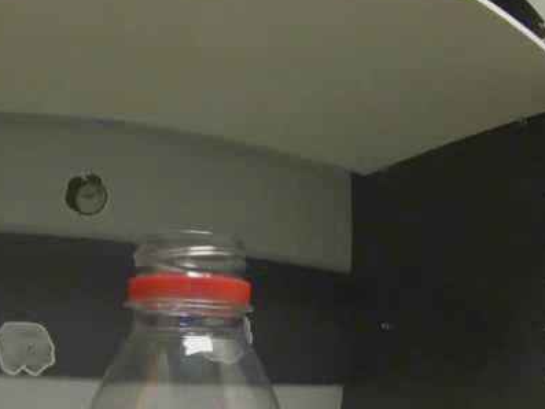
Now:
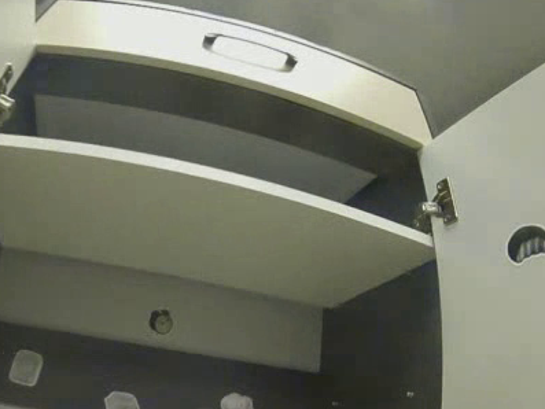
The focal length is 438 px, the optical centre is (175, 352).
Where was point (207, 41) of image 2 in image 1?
out of view
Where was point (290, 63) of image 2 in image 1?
out of view
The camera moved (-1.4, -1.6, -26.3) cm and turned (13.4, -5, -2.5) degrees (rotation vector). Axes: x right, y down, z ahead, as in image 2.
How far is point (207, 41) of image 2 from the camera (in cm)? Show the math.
Match in image 1: out of view, so can't triangulate
Estimated depth ~ 39.2 cm
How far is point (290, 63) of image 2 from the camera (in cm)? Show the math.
Match in image 1: out of view, so can't triangulate
Estimated depth ~ 40.8 cm
